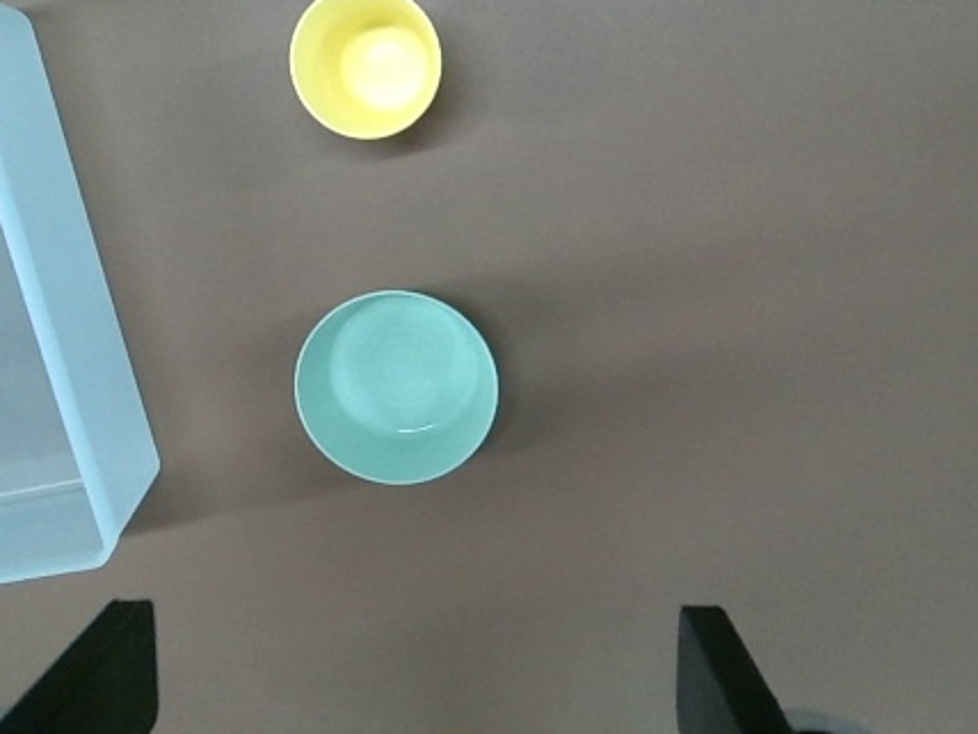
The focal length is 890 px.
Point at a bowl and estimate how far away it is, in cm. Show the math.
Pixel: (396, 371)
Edge pixels: (295, 387), (496, 387)
Size in the image = 496 − 295 = 201 px
Real size ≈ 12.3 cm
Distance = focal length × real size / size in the image = 890 × 12.3 / 201 = 54.5 cm
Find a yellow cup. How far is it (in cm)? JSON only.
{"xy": [366, 46], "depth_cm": 52.2}
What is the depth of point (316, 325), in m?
0.560
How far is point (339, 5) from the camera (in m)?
0.458
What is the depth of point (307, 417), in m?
0.537
